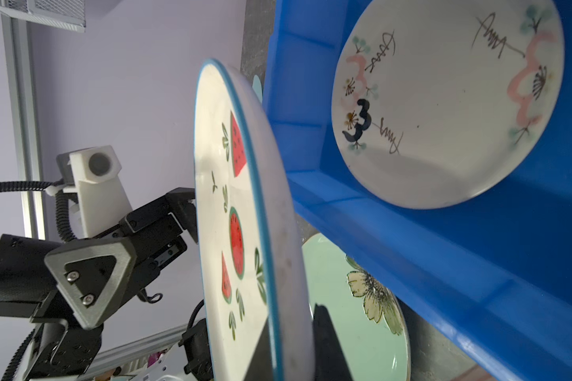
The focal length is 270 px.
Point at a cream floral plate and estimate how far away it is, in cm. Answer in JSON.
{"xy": [450, 67], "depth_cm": 22.7}
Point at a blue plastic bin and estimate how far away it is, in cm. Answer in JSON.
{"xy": [535, 270], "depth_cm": 19.0}
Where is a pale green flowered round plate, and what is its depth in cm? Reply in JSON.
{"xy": [363, 308], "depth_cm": 31.6}
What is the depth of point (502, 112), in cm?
19.5
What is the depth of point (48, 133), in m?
0.516
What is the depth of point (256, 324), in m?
0.129
